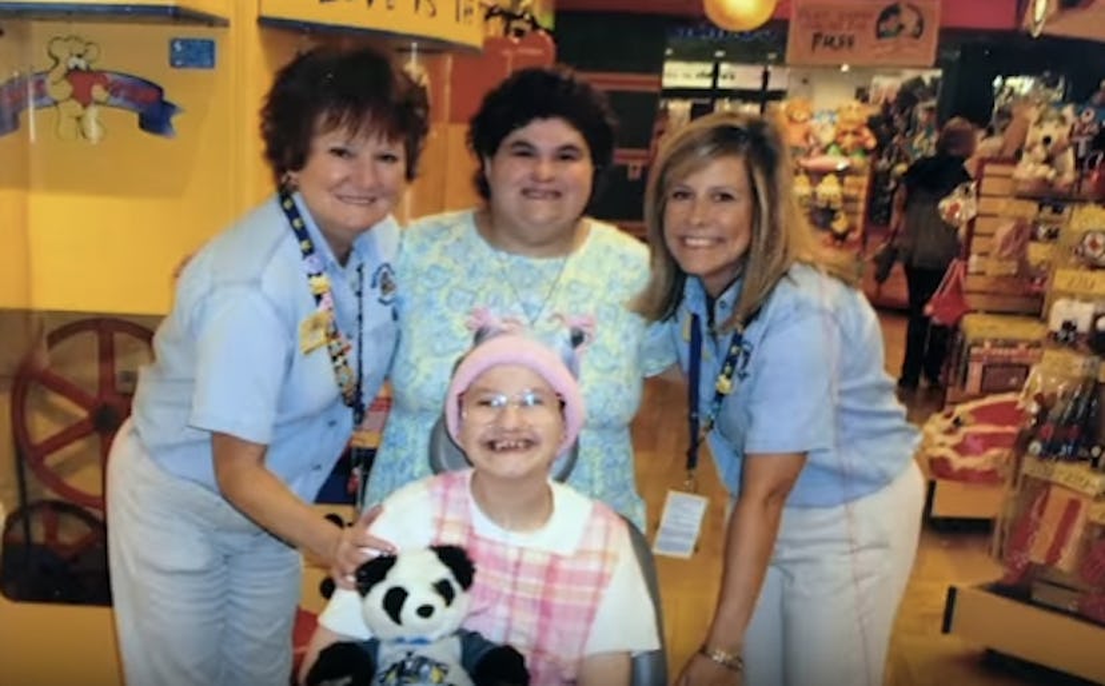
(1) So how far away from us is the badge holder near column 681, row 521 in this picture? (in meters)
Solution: 2.725 meters.
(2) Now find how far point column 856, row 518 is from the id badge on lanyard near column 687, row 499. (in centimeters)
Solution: Straight line: 27.7 centimeters.
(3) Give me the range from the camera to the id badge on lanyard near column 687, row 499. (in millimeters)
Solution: I'd say 2720 millimeters.
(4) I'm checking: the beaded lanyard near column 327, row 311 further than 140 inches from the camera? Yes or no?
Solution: no
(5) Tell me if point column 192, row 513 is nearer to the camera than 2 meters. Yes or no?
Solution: no
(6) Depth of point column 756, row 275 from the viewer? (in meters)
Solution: Estimated at 2.537 meters.
